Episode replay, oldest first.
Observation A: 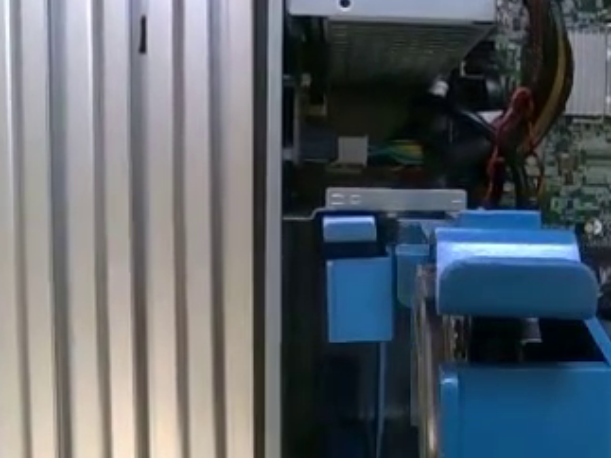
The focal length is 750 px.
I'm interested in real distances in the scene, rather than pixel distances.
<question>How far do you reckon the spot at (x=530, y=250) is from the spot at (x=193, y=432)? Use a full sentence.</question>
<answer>The direct distance between the spot at (x=530, y=250) and the spot at (x=193, y=432) works out to 32.9 cm.</answer>
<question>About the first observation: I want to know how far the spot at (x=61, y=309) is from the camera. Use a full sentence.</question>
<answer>The estimated depth of the spot at (x=61, y=309) from the camera is 39.1 cm.</answer>
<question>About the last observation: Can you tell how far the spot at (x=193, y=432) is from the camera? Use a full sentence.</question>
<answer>Measured from the camera, the spot at (x=193, y=432) is 39.2 cm away.</answer>
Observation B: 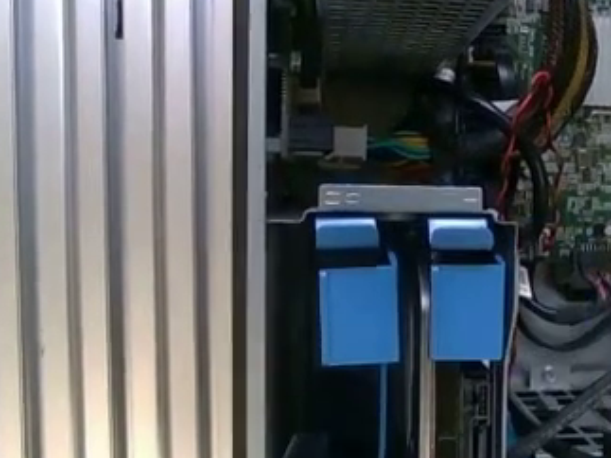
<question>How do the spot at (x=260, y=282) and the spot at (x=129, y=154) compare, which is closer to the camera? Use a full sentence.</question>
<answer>Out of the spot at (x=260, y=282) and the spot at (x=129, y=154), closest to the camera is the spot at (x=260, y=282).</answer>
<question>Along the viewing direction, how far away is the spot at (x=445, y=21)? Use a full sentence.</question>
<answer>From the lens, the spot at (x=445, y=21) is about 22.1 cm away.</answer>
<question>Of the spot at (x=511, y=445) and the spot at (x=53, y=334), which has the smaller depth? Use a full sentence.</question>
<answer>In this photo, of the spot at (x=511, y=445) and the spot at (x=53, y=334), the one closer to the camera is the spot at (x=511, y=445).</answer>
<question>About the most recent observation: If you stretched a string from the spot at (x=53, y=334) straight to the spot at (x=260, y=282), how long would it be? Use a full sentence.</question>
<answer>The straight-line distance between the spot at (x=53, y=334) and the spot at (x=260, y=282) is 20.2 cm.</answer>
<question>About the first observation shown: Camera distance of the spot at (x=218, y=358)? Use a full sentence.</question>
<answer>The depth at the spot at (x=218, y=358) is 39.1 cm.</answer>
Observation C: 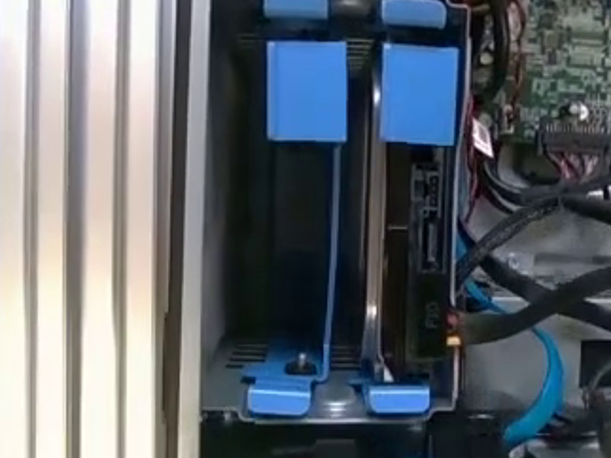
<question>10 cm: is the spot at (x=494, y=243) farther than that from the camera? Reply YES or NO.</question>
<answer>YES.</answer>
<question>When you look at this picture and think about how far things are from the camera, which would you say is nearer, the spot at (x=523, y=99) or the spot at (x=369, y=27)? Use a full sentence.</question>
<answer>Comparing the spot at (x=523, y=99) with the spot at (x=369, y=27), the nearer to the camera is the spot at (x=369, y=27).</answer>
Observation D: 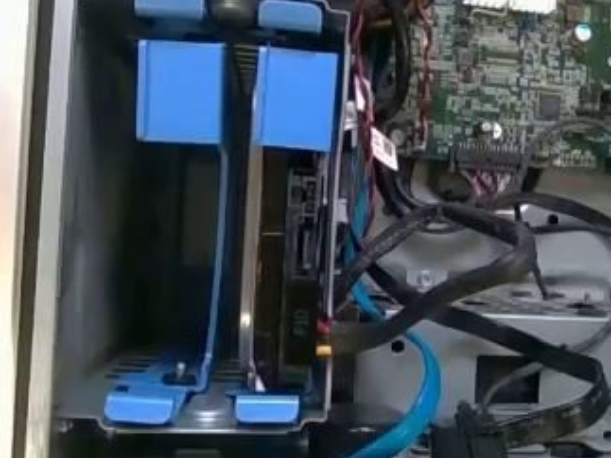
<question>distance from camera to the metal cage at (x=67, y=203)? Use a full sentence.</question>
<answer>Judging by eye, the metal cage at (x=67, y=203) is 19.1 cm from the camera.</answer>
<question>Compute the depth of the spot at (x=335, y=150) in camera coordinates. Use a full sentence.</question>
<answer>In this image, the depth of the spot at (x=335, y=150) is roughly 20.8 cm.</answer>
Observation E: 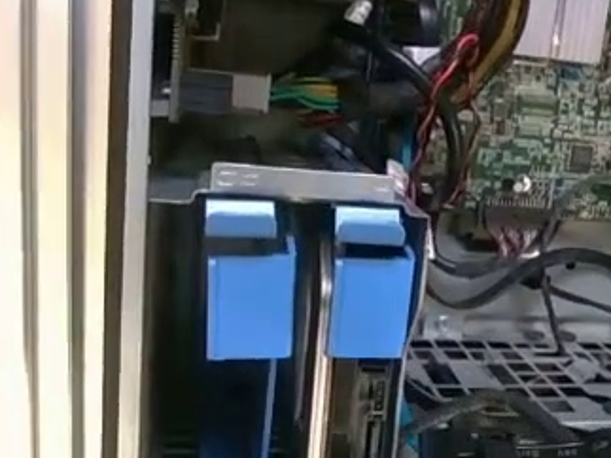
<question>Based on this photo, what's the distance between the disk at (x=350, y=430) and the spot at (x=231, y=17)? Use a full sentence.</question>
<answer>The direct distance between the disk at (x=350, y=430) and the spot at (x=231, y=17) works out to 17.5 cm.</answer>
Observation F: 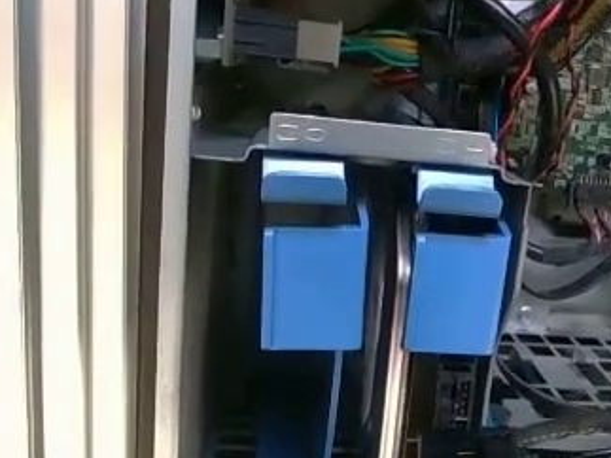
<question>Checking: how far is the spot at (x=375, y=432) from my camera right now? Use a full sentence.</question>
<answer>Measured from the camera, the spot at (x=375, y=432) is 17.3 cm away.</answer>
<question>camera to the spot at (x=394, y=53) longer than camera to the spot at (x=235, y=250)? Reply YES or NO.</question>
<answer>NO.</answer>
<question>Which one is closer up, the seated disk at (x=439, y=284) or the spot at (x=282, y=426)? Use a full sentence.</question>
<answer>Between the seated disk at (x=439, y=284) and the spot at (x=282, y=426), the one more in the foreground is the seated disk at (x=439, y=284).</answer>
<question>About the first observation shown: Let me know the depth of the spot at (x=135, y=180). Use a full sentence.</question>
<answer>The spot at (x=135, y=180) has a depth from the camera of 39.0 cm.</answer>
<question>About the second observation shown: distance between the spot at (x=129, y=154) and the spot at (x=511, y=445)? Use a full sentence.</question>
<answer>Measured point to point, the spot at (x=129, y=154) and the spot at (x=511, y=445) are 21.8 cm apart.</answer>
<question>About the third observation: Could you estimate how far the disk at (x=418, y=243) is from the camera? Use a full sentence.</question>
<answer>The disk at (x=418, y=243) lies at roughly 20.3 cm from the camera.</answer>
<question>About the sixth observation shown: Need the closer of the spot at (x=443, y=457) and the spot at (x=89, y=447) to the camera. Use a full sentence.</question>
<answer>Between the spot at (x=443, y=457) and the spot at (x=89, y=447), the one closer to the camera is the spot at (x=443, y=457).</answer>
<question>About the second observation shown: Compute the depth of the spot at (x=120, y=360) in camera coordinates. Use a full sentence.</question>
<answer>Measured from the camera, the spot at (x=120, y=360) is 35.7 cm away.</answer>
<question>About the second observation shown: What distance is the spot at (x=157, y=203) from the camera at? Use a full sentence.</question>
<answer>Looking through the camera, the spot at (x=157, y=203) is about 35.5 cm away.</answer>
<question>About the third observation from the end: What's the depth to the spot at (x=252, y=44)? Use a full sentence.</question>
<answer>From where the picture was taken, the spot at (x=252, y=44) is about 21.0 cm away.</answer>
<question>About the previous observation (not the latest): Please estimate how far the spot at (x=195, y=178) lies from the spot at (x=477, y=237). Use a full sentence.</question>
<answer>A string stretched from the spot at (x=195, y=178) to the spot at (x=477, y=237) would measure 17.7 cm.</answer>
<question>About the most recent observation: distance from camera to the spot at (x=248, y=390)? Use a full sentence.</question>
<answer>The spot at (x=248, y=390) is at a depth of 28.9 cm.</answer>
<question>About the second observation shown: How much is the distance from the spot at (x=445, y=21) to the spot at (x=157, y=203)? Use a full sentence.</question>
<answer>The distance separating the spot at (x=445, y=21) and the spot at (x=157, y=203) is roughly 18.0 cm.</answer>
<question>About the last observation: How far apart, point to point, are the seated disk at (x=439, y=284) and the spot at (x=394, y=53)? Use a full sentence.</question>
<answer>The direct distance between the seated disk at (x=439, y=284) and the spot at (x=394, y=53) works out to 8.7 cm.</answer>
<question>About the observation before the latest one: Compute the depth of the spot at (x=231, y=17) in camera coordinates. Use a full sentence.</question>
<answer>Relative to the camera, the spot at (x=231, y=17) sits at a depth of 30.1 cm.</answer>
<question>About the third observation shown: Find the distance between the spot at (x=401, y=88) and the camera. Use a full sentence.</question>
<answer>In camera coordinates, the spot at (x=401, y=88) has a depth of 19.7 cm.</answer>
